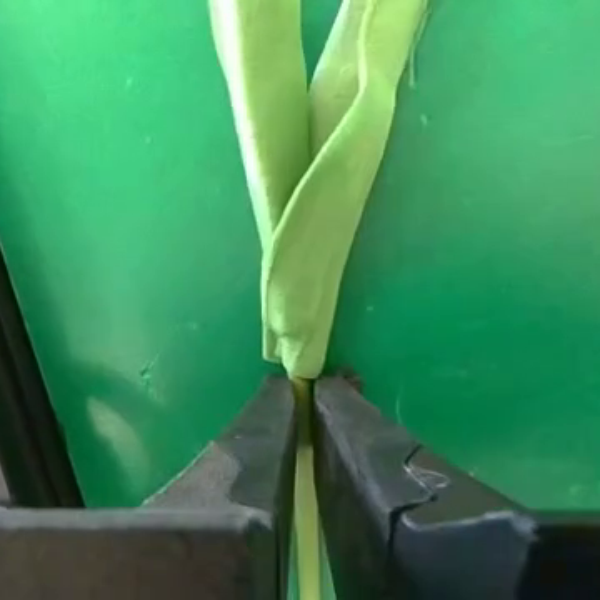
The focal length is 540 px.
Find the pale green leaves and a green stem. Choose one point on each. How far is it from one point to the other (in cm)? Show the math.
Pale green leaves: pixel (310, 199), depth ≈ 9.7 cm
Green stem: pixel (297, 387), depth ≈ 10.1 cm
Offset in the image plane ≈ 3.4 cm
Depth offset = 10.1 − 9.7 = 0.4 cm
Straight-line distance = √(offset in the image plane² + depth offset²) = √(3.4² + 0.4²) = 3.4 cm
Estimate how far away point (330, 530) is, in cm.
8.2
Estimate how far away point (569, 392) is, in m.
0.097
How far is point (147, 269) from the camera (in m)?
0.109
